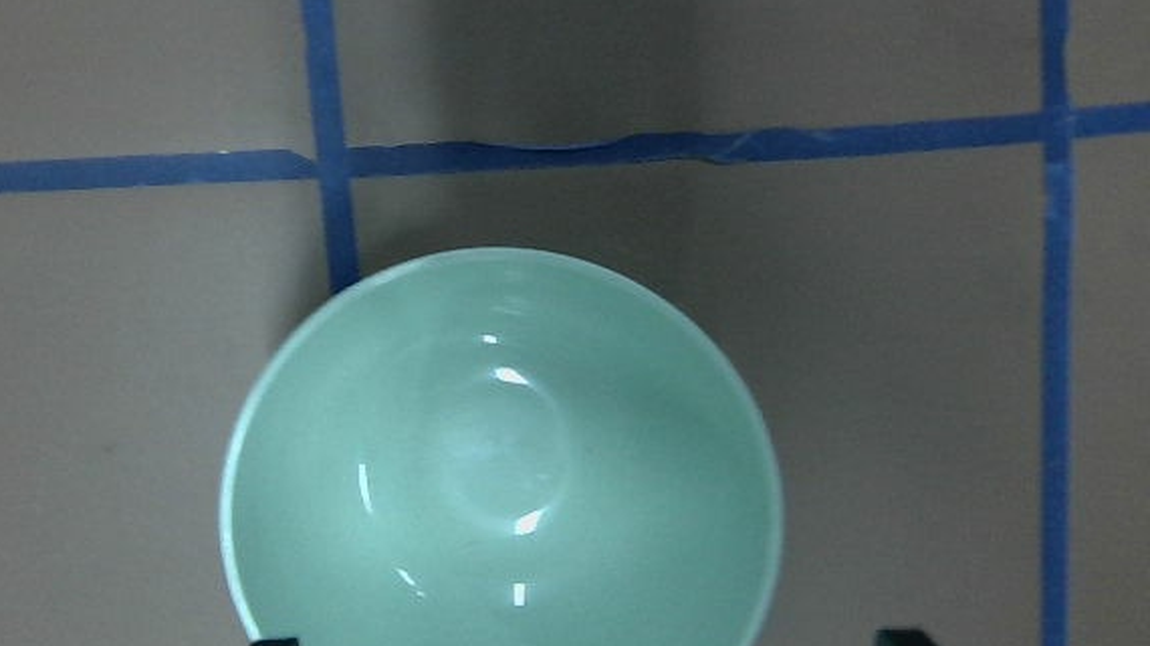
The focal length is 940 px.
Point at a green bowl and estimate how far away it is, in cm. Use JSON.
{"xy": [501, 491], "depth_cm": 30.7}
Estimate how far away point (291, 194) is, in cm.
29.8
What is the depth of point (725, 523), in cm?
26.6
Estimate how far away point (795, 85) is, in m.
0.301
